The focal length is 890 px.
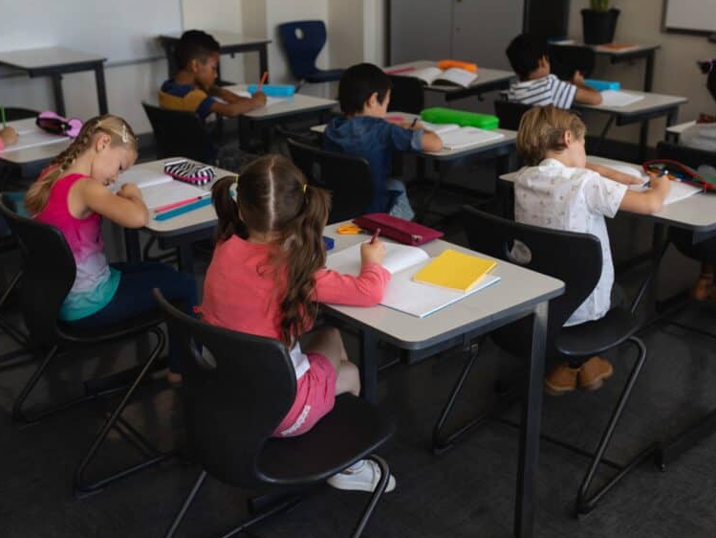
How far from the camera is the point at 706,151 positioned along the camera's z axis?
316 cm

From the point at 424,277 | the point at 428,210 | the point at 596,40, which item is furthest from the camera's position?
the point at 596,40

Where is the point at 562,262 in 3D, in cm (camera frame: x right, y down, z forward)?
(53, -2, 231)

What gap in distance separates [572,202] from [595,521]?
0.90 metres

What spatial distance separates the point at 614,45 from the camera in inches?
245

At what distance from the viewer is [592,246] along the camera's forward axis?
224 centimetres

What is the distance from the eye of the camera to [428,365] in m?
3.41

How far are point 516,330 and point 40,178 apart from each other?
1.56m

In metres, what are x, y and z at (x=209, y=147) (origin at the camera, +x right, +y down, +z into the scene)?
(-0.68, -0.56, 4.10)

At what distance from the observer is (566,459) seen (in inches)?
109

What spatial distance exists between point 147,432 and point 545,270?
1.46 m

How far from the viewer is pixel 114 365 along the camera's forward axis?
3.47m

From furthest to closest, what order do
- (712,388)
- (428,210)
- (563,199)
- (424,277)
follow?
(428,210) > (712,388) > (563,199) > (424,277)

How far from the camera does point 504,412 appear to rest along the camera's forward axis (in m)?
3.05

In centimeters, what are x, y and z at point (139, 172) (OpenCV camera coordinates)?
(-81, -36, 330)

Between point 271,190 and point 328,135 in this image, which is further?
point 328,135

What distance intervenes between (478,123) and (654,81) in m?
2.99

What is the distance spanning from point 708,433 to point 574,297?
3.00ft

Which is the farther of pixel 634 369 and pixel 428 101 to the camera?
pixel 428 101

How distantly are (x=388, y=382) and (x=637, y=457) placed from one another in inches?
37.4

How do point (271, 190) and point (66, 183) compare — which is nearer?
point (271, 190)

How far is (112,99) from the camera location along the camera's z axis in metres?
6.74

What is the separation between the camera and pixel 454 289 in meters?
2.09
